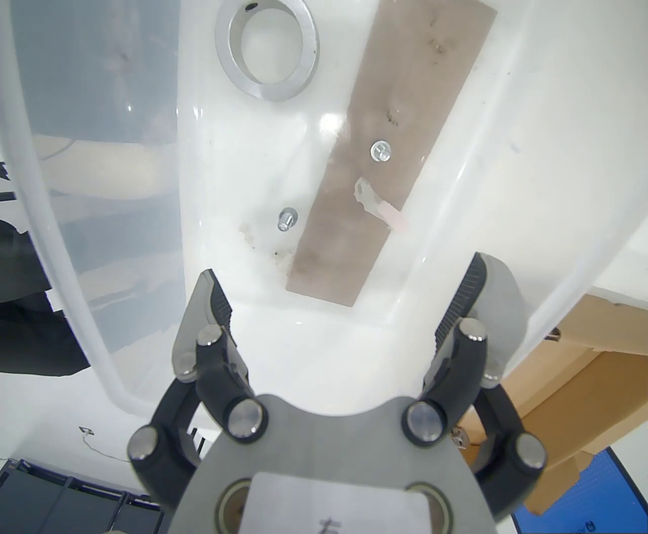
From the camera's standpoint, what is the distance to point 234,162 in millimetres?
152

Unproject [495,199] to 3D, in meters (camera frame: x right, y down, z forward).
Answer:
(0.114, -0.040, 0.170)

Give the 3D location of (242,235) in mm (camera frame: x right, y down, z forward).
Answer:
(-69, -16, 181)

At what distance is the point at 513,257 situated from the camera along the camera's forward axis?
0.197 meters

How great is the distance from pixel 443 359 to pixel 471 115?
0.142 m

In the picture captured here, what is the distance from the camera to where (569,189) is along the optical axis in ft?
0.544

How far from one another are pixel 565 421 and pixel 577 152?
0.343 metres

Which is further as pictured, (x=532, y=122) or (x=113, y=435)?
(x=113, y=435)

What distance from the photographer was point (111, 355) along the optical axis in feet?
0.380

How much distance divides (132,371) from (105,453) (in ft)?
12.306

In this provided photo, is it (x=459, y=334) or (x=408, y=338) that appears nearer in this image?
(x=459, y=334)

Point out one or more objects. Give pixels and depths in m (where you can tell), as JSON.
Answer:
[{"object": "flanged bolt", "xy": [379, 151], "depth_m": 0.150}, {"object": "cardboard strip", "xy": [406, 101], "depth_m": 0.137}, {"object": "metal ring", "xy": [268, 48]}, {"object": "clear bin", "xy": [313, 327]}]

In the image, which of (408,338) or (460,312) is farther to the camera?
(408,338)

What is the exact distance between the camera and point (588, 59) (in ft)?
0.407

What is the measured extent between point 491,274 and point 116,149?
0.636 ft

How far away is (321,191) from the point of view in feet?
0.540

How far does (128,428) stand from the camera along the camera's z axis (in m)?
1.878

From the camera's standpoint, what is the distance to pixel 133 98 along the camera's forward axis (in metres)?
0.121
